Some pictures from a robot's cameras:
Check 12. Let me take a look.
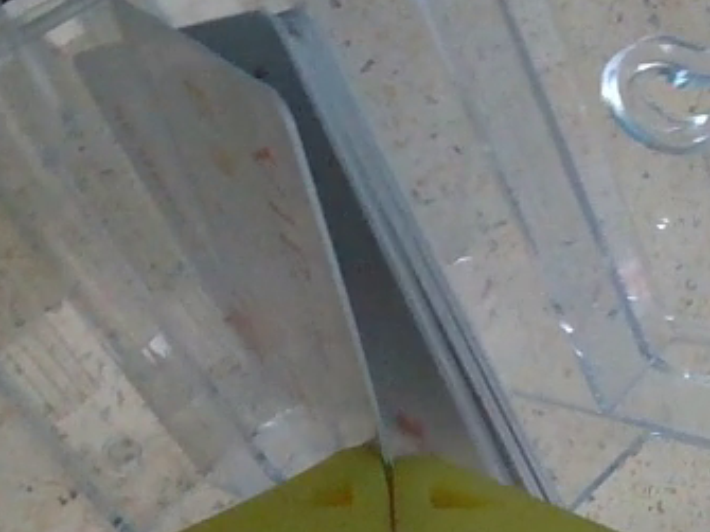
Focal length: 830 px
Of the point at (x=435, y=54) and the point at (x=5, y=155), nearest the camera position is the point at (x=5, y=155).
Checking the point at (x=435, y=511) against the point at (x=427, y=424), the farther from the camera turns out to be the point at (x=427, y=424).
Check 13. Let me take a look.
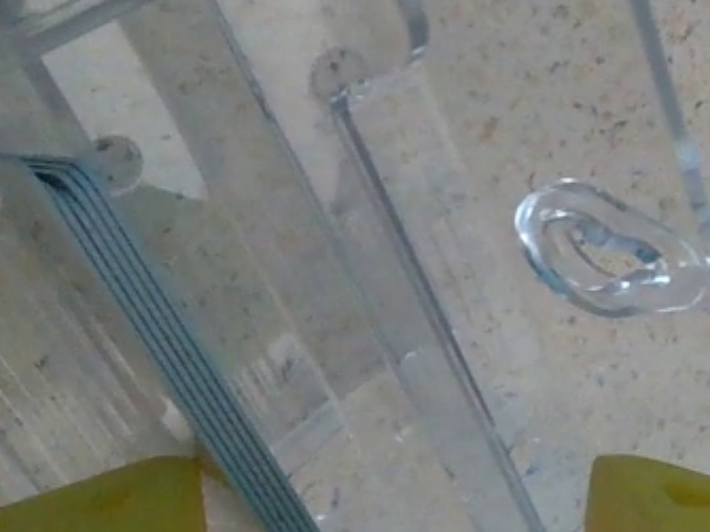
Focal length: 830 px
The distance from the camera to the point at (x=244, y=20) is 155 mm.
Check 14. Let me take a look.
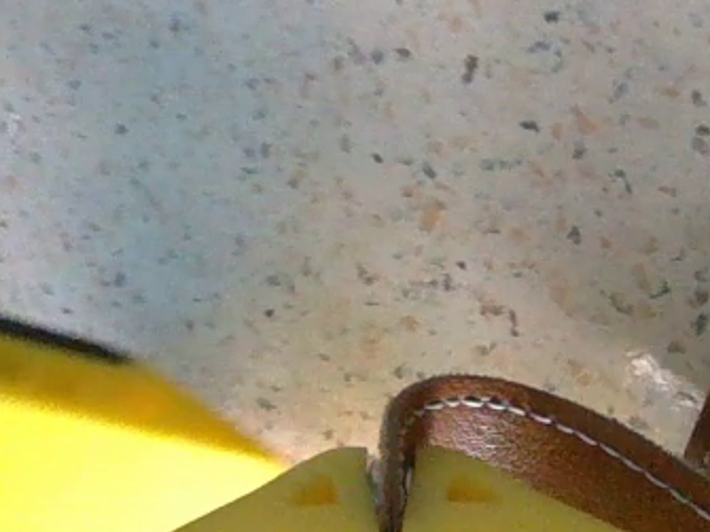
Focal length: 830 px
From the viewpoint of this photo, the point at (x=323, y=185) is 146 mm away.
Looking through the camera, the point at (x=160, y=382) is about 148 mm away.
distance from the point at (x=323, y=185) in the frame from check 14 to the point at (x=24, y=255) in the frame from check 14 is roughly 105 mm
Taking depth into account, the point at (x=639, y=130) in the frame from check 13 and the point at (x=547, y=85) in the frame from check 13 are 33 mm apart.
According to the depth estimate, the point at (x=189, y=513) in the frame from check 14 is 142 mm from the camera.
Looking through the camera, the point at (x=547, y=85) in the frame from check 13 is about 193 mm away.
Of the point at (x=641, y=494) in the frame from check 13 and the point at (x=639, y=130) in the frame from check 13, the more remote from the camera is the point at (x=639, y=130) in the frame from check 13.
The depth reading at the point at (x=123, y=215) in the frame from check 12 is 162 mm.
